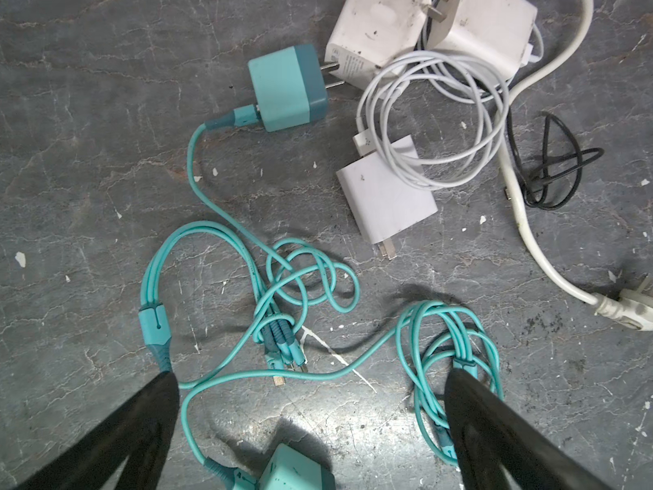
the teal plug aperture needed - 4.5 centimetres
